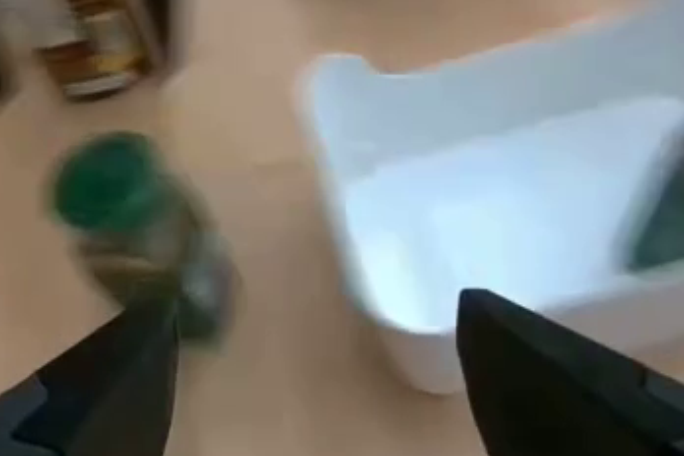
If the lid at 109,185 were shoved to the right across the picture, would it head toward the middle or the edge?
the middle

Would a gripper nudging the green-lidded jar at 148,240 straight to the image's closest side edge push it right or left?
left

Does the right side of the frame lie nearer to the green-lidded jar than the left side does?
no

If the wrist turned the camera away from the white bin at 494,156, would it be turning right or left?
left

